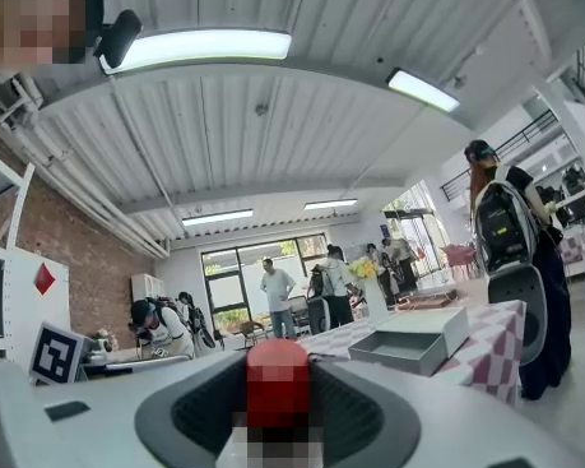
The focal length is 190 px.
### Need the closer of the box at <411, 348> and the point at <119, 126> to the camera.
The box at <411, 348>.

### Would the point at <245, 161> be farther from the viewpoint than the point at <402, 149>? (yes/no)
No.

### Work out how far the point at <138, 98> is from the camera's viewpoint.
1.28 m.

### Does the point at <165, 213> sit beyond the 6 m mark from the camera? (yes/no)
No.

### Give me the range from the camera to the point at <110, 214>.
2.04 m.

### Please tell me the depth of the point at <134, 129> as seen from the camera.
1.42 m.

